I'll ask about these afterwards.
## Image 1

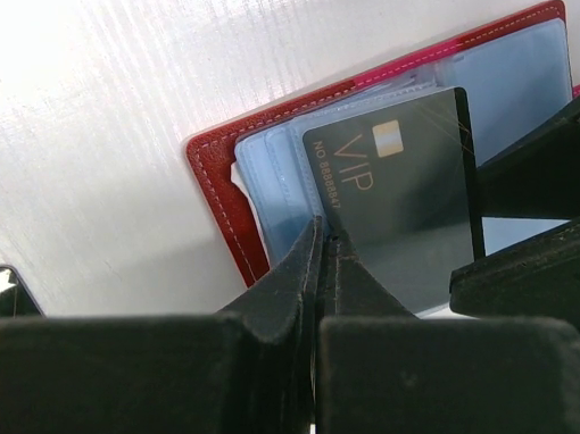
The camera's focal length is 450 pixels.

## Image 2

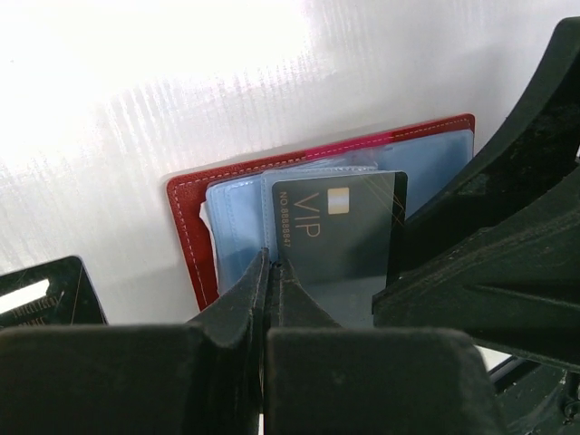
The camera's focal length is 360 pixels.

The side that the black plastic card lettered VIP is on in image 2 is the left.
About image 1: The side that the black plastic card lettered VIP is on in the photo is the right.
